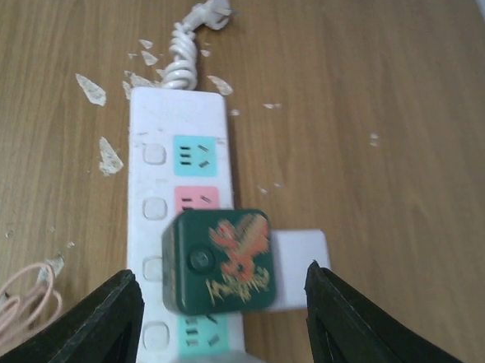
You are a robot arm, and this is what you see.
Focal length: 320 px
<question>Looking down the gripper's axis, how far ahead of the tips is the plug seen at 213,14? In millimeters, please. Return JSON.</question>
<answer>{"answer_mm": 290}</answer>
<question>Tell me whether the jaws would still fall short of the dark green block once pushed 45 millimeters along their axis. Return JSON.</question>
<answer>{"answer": true}</answer>
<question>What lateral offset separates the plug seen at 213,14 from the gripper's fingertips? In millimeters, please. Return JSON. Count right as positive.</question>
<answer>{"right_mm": -10}</answer>
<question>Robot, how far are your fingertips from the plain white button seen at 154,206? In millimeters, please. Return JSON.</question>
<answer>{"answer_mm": 144}</answer>
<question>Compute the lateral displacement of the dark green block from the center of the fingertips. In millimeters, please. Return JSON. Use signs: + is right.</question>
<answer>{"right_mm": -3}</answer>
